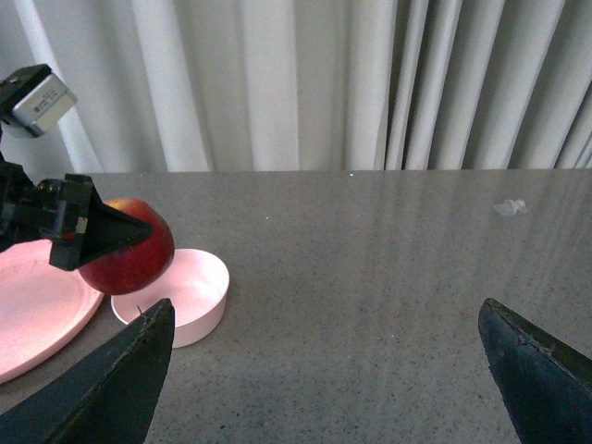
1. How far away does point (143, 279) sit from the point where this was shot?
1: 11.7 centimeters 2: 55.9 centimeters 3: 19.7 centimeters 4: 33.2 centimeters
4: 33.2 centimeters
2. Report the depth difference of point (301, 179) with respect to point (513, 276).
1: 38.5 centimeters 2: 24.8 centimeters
2: 24.8 centimeters
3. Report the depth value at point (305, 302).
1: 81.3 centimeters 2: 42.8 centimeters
2: 42.8 centimeters
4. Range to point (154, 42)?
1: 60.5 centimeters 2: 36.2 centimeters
1: 60.5 centimeters
